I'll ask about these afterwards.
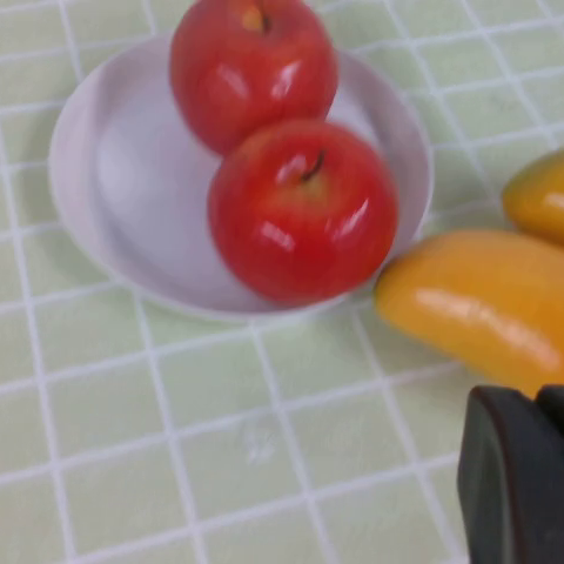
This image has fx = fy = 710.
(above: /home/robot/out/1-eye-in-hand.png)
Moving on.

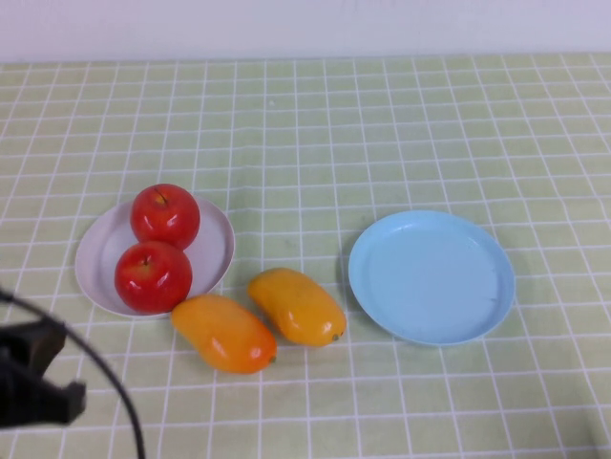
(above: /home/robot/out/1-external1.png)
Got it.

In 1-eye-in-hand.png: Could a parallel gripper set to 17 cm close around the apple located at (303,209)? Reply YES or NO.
YES
